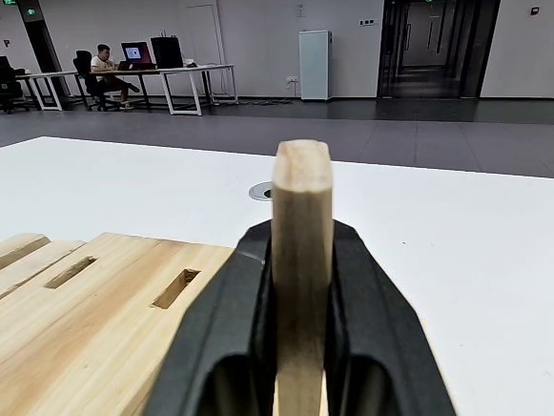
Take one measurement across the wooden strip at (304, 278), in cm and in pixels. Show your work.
Real size ≈ 1.3 cm
Opposite edges: (273, 278), (330, 278)
Size in pixels = 330 - 273 = 57 px
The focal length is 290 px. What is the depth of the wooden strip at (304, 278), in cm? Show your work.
Distance = focal length × real size / size in pixels = 290 × 1.3 / 57 = 6.6 cm
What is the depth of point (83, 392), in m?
0.108
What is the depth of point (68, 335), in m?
0.132
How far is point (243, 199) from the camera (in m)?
0.313
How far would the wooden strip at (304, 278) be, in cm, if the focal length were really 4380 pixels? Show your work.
Distance = focal length × real size / size in pixels = 4380 × 1.3 / 57 = 99.9 cm
